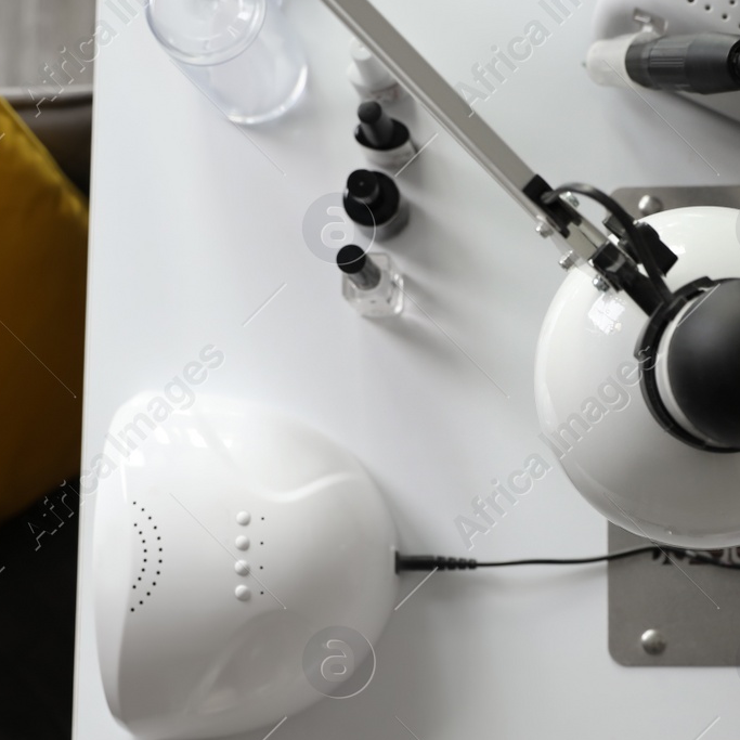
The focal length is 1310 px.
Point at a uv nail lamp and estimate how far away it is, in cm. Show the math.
Pixel: (232, 567)
Opposite edges: (211, 737), (249, 404)
Size in pixels = sqrt((249 - 211)^2 + (737 - 404)^2) = 335 px
Real size ≈ 16.2 cm
Distance from the camera = focal length * real size / size in pixels = 1310 * 16.2 / 335 = 63.3 cm
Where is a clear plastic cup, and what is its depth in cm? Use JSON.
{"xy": [226, 35], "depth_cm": 71.0}
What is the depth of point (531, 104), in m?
0.712
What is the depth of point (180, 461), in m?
0.634
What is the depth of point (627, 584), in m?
0.694
